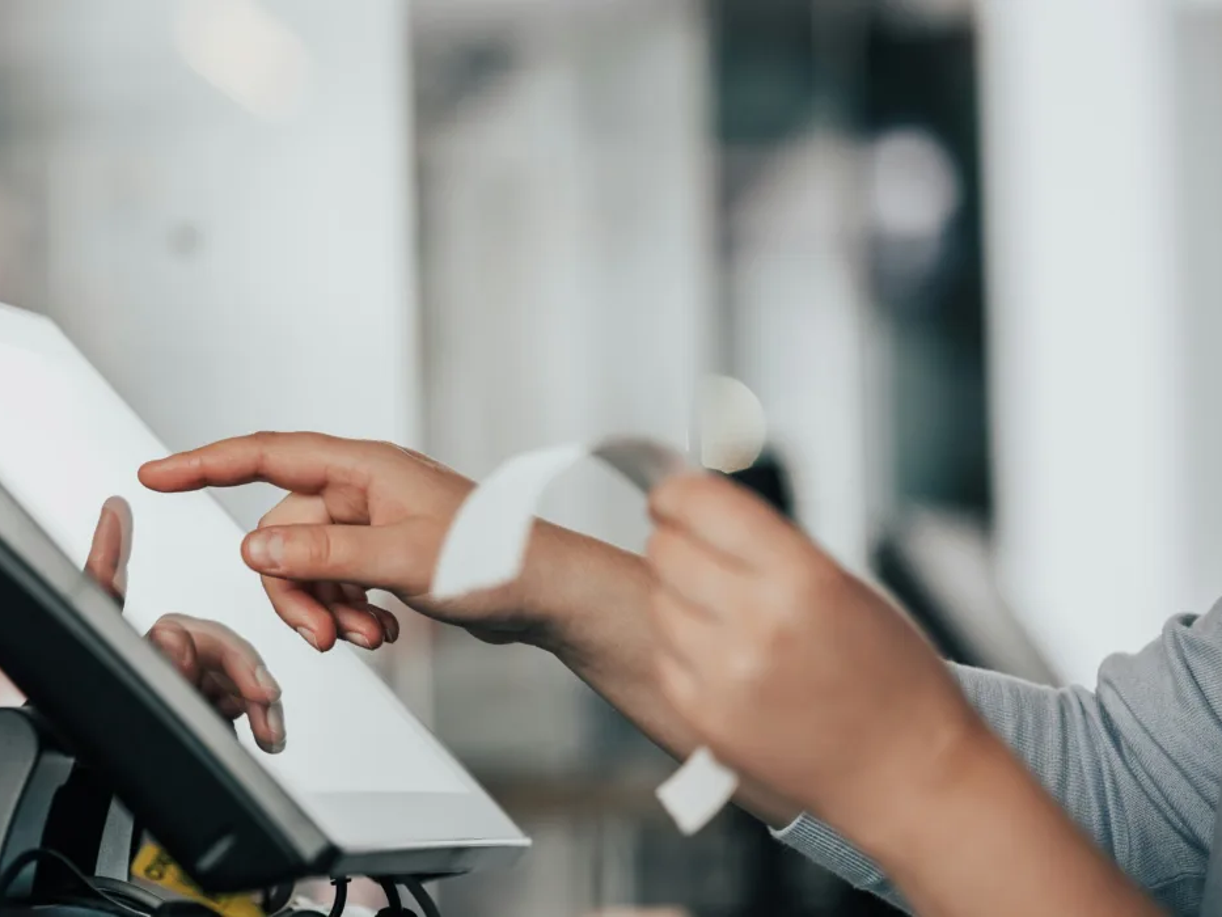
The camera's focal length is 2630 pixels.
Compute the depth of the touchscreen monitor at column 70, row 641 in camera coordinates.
About 0.810 meters.
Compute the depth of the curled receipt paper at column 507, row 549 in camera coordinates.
About 0.822 meters.
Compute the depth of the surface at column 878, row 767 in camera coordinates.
About 0.804 meters.
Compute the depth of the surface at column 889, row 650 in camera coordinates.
About 0.795 meters.
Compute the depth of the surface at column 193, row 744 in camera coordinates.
About 0.800 meters.
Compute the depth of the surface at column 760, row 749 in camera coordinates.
About 0.789 meters.
